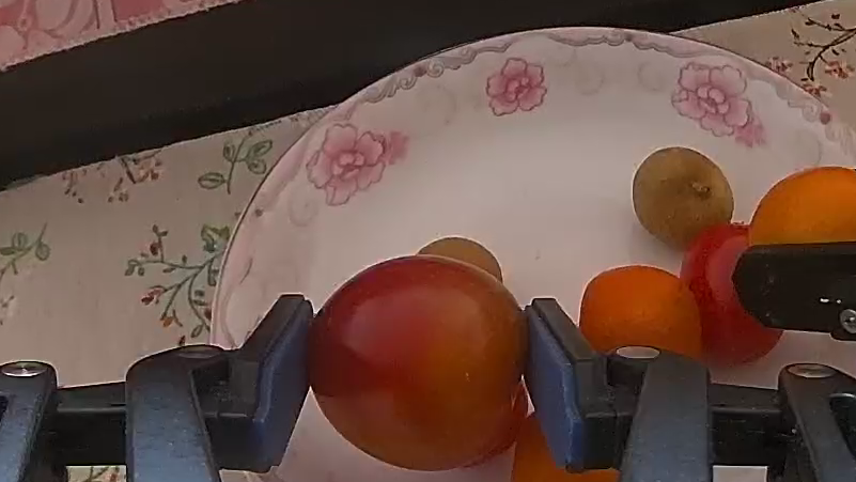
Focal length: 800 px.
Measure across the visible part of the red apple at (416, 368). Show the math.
Real size ≈ 3.9 cm
Edge pixels: (413, 470), (420, 253)
Size in the image = √((420 - 413)² + (470 - 253)²) = 217 px
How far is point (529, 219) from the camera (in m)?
0.23
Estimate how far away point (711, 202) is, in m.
0.20
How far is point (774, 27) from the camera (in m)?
0.28
